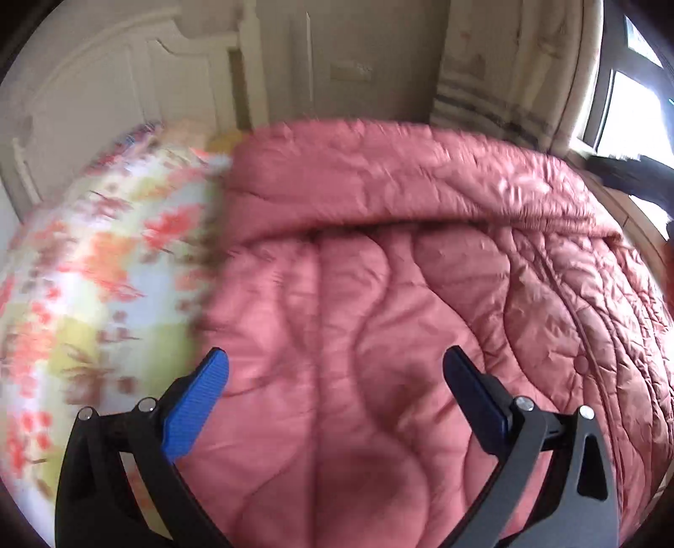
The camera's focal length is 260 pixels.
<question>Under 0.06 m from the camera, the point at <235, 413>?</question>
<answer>No</answer>
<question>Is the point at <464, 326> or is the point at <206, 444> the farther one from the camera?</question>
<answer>The point at <464, 326></answer>
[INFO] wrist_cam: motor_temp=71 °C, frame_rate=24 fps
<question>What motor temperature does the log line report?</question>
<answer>The log line reports a motor temperature of 71 °C.</answer>
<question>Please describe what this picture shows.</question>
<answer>A pink quilted garment is laid out and partly folded over on a bed with floral bedding, with two gripper fingers in the foreground and a curtain and window behind.</answer>
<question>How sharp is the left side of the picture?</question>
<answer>Rather blurry</answer>
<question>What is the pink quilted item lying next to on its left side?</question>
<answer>It is lying next to bedding with a colourful floral print.</answer>
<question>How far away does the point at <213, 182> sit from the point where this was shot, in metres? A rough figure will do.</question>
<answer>0.29 m</answer>
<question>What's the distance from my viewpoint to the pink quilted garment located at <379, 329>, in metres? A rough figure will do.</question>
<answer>0.14 m</answer>
